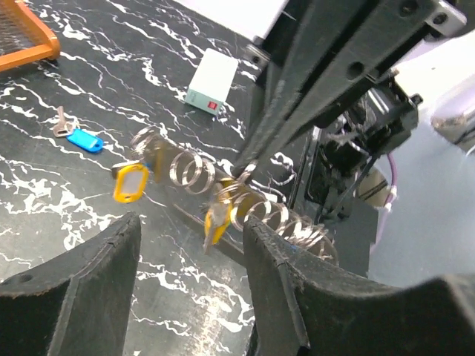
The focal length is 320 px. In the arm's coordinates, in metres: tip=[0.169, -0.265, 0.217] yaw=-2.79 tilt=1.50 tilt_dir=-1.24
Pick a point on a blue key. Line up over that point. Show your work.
Blue key: pixel (79, 137)
Where the gripper would land: (132, 317)
Error right in the picture ≈ -0.090 m
Error up in the picture ≈ 0.204 m
Picture right, in the arm's axes = (cos(yaw), sin(yaw)) = (cos(-2.79), sin(-2.79)) = (-0.939, -0.344)
Picture up, in the arm's axes = (-sin(yaw), cos(yaw)) = (0.344, -0.939)
Move = error right × picture right + error up × picture up = -0.090 × (-0.939, -0.344) + 0.204 × (0.344, -0.939) = (0.155, -0.161) m
New position = tip + move = (0.169, -0.265) + (0.155, -0.161) = (0.324, -0.426) m
Length of the move = √(0.155² + (-0.161)²) = 0.223 m
Already lined up (within 0.02 m)? 0.223 ≥ 0.02, so no
